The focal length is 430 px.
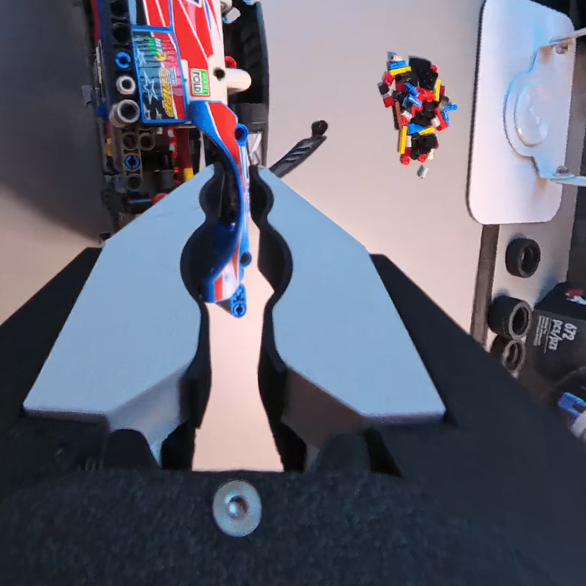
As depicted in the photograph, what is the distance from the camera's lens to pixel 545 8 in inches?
16.98

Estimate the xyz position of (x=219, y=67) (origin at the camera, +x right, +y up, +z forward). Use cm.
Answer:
(-2.7, 8.4, 14.2)

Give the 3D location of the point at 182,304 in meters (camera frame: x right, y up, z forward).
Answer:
(-0.022, -0.001, 0.082)

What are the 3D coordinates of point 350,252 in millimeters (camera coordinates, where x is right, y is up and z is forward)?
(12, 10, 98)

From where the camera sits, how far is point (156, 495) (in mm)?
55

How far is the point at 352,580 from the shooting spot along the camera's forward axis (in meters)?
0.05

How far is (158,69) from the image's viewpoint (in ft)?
0.42

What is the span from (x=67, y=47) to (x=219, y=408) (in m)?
0.26

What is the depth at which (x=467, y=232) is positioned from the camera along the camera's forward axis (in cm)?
44.3

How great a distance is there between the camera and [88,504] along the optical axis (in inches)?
2.08

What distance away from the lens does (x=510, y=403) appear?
7.5 centimetres

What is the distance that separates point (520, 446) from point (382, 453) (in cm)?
1.9

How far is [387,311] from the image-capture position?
0.09m

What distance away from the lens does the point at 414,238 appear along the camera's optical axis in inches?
15.84
